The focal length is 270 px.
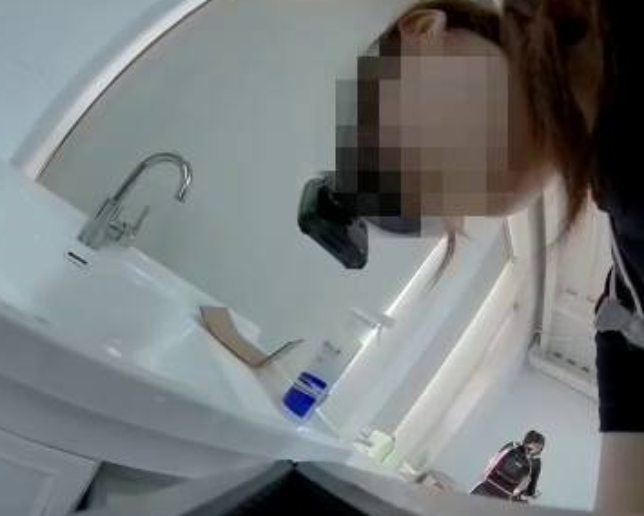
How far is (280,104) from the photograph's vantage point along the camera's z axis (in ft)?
3.286

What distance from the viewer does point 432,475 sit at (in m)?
2.441

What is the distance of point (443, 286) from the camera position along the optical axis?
1.759 metres

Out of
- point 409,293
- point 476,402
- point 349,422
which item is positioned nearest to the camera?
point 349,422

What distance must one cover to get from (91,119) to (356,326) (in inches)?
36.90

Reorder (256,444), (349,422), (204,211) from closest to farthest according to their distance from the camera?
(256,444) → (204,211) → (349,422)

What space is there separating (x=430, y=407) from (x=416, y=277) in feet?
4.763

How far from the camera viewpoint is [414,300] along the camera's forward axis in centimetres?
175.0

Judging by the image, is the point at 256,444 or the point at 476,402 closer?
the point at 256,444

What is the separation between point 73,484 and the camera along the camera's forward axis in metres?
0.181

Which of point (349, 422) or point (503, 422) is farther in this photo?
point (503, 422)

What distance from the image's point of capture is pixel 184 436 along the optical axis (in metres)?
0.235

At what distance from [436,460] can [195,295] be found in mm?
3614

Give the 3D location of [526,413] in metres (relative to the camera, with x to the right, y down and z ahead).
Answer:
(3.183, 2.139, 3.175)

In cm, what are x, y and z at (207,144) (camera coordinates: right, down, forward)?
(-37.3, -39.6, 87.3)

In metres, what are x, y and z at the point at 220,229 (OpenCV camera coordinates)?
(-0.363, -0.111, 0.956)

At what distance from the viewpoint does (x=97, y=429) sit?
0.203 metres

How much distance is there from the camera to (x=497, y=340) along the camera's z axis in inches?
117.44

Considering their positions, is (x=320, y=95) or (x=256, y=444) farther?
(x=320, y=95)

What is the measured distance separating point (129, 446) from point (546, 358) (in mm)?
5307

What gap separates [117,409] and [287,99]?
3.664 ft

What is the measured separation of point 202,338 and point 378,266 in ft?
3.797

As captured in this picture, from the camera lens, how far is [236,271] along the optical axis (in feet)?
3.362
